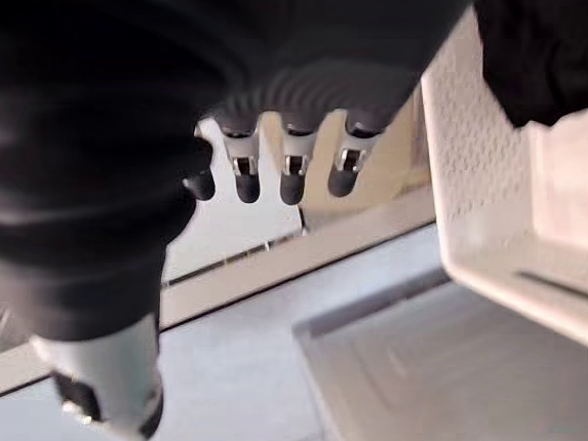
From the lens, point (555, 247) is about 398 millimetres away.
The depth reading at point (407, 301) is 587 millimetres.
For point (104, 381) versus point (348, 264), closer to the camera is point (104, 381).
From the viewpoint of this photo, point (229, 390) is 625 millimetres away.
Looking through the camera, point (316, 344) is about 567 millimetres away.
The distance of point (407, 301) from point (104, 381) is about 589 millimetres.
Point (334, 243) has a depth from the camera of 592 millimetres.
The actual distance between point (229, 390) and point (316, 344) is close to 223 millimetres.
